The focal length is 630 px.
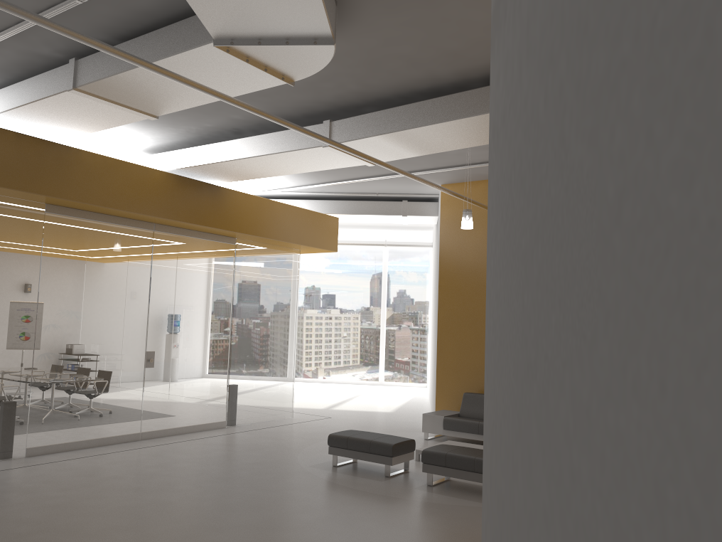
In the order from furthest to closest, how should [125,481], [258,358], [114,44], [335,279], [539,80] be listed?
[335,279] > [258,358] > [125,481] > [114,44] > [539,80]

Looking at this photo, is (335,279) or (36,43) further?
(335,279)

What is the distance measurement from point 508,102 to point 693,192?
2.06 metres

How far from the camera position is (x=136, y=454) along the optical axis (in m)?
8.42

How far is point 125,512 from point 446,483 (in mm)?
3599

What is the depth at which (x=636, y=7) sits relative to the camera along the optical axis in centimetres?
116

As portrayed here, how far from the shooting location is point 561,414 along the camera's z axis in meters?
1.65

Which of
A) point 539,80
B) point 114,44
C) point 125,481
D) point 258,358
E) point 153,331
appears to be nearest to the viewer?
point 539,80

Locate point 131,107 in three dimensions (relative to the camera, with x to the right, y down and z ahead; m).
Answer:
(-2.51, -1.79, 6.87)

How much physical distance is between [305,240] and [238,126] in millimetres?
3548

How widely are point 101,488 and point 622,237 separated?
22.5 ft

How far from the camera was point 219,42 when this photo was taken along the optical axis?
516 centimetres

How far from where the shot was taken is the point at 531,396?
2081 mm

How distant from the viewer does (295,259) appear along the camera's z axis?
1239 cm

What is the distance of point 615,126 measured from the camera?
127cm

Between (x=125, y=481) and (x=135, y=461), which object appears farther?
(x=135, y=461)

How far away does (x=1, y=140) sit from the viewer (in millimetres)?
7390

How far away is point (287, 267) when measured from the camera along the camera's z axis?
12198 millimetres

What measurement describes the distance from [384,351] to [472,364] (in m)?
8.65

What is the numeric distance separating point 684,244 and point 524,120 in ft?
5.18

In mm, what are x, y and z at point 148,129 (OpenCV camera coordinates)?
(-3029, -2015, 8995)

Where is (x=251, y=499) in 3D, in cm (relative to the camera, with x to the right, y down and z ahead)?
(-113, 236, 650)
